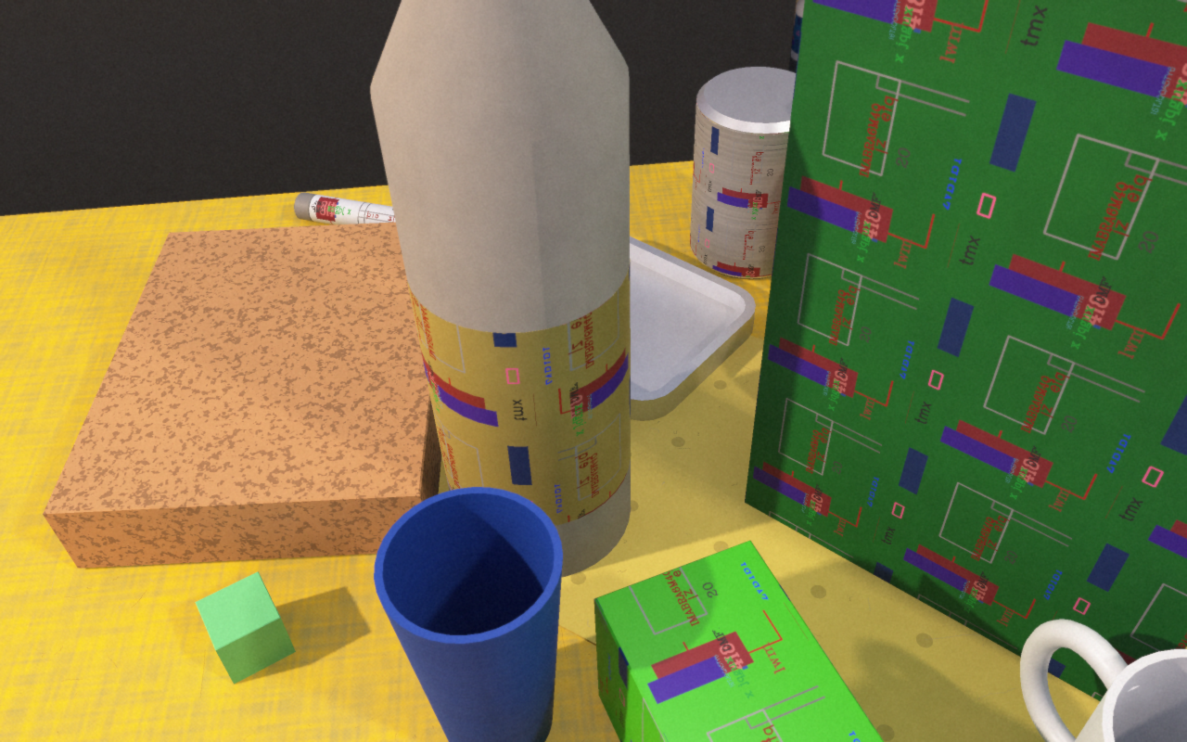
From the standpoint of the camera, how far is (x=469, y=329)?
0.367 meters

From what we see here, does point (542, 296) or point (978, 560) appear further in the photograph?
point (978, 560)

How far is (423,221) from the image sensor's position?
1.122 ft

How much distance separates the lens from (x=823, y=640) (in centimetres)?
44.5

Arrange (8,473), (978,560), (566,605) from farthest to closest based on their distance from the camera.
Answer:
(8,473), (566,605), (978,560)

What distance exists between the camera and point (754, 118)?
56.0 cm

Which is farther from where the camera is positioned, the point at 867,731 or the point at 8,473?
the point at 8,473

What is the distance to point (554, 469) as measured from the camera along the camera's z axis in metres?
0.419

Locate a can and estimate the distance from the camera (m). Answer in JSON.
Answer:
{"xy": [740, 169], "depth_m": 0.574}

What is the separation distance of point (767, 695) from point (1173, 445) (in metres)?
0.158

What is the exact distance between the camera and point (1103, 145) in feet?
0.949

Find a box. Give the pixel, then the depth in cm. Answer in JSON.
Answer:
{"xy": [256, 405], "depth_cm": 49.9}

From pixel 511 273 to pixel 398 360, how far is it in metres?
0.191

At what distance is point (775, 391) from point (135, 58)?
71.4 centimetres

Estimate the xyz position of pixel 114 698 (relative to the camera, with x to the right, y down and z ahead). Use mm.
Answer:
(-208, 142, 436)

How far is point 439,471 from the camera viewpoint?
51.7cm

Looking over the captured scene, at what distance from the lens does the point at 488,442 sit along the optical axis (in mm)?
409

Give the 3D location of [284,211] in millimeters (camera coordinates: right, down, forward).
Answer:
(-216, -112, 701)

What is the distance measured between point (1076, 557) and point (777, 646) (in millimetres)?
124
